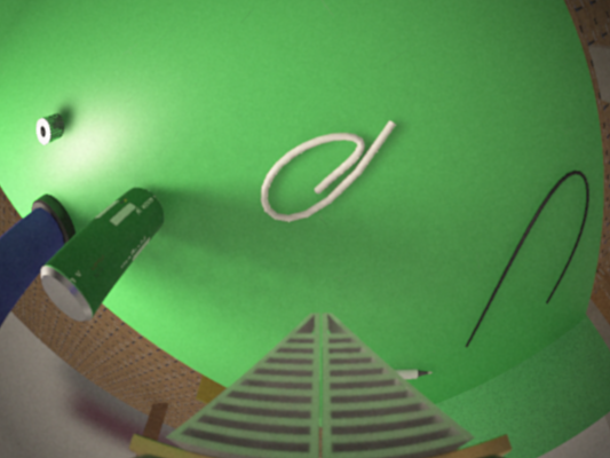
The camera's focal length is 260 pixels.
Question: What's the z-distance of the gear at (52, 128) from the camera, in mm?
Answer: Maybe 173 millimeters.

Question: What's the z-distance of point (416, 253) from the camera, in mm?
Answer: Maybe 255 millimeters.

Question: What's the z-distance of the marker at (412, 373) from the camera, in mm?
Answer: Maybe 371 millimeters.

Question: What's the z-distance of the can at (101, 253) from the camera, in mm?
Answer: Maybe 152 millimeters.

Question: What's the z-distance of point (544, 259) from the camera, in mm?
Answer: Maybe 254 millimeters.

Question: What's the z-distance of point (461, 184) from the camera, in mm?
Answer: Maybe 213 millimeters.

